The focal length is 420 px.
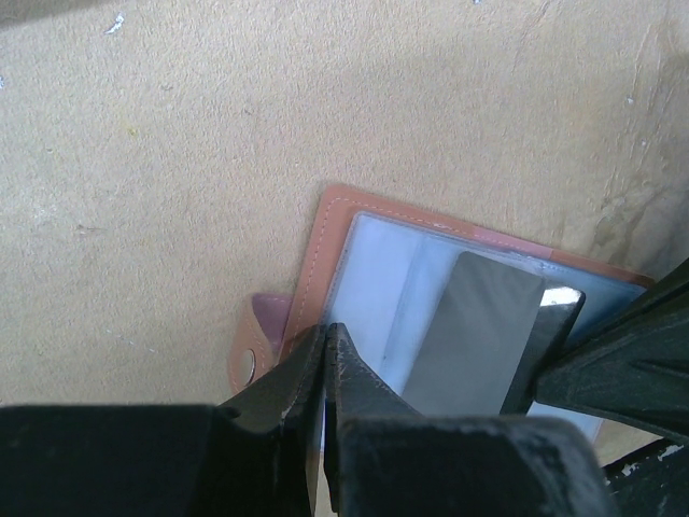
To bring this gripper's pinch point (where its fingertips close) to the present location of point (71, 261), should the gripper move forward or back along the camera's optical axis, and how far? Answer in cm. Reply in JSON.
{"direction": "back", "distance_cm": 1.9}

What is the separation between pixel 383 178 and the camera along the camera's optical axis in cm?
15.0

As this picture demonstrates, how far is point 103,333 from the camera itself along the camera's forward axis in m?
0.136

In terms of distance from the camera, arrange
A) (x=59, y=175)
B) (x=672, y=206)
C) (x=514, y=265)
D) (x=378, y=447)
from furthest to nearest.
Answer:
(x=672, y=206)
(x=514, y=265)
(x=59, y=175)
(x=378, y=447)

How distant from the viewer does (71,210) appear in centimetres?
12.6

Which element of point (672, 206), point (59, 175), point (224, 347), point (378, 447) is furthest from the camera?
point (672, 206)

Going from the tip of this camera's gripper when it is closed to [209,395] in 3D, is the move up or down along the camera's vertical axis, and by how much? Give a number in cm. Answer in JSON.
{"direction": "down", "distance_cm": 2.3}

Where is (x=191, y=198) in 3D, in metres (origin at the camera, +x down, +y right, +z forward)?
(-0.020, -0.051, 0.134)

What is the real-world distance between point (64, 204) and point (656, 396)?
20.6 centimetres

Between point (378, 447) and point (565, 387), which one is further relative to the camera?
point (565, 387)

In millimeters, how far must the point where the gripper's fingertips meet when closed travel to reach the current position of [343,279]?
20

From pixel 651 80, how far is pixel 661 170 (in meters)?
0.039

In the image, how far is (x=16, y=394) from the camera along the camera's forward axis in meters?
0.133

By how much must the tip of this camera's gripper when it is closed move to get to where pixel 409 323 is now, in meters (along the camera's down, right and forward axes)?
(-0.002, 0.031, 0.011)

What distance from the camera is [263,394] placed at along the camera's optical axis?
0.082 m

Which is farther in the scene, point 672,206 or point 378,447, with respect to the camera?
point 672,206

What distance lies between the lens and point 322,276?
0.150 meters

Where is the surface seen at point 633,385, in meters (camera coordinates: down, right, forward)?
(0.044, 0.102, 0.149)

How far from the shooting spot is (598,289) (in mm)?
182

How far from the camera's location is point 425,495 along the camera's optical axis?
2.9cm

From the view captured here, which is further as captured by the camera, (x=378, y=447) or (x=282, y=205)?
(x=282, y=205)

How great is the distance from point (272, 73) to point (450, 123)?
0.065 m

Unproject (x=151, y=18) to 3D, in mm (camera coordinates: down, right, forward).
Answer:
(-71, -58, 121)

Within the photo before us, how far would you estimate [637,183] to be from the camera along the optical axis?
0.596ft

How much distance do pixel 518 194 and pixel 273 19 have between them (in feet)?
0.359

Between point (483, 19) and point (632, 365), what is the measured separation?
0.439ft

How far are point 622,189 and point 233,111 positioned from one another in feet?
0.536
